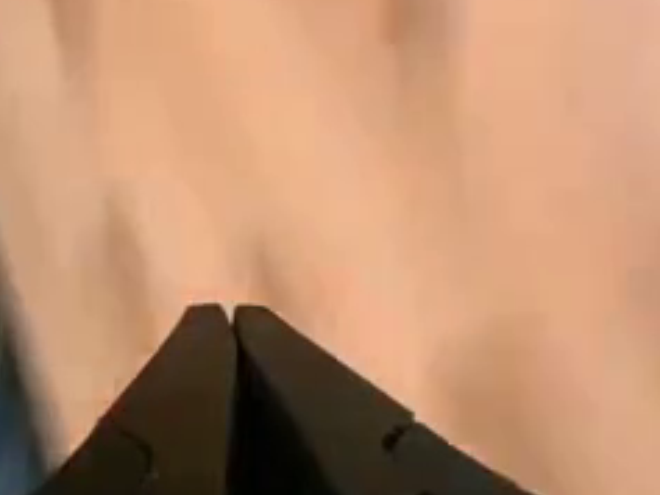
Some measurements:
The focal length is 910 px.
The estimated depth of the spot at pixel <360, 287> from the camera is 287 millimetres.
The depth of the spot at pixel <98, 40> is 362 millimetres.
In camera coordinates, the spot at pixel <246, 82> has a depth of 313 millimetres.
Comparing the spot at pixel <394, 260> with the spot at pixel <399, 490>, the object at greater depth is the spot at pixel <394, 260>.
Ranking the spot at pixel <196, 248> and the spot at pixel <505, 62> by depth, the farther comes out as the spot at pixel <196, 248>.
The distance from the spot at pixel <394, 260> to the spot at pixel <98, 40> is 166 millimetres.
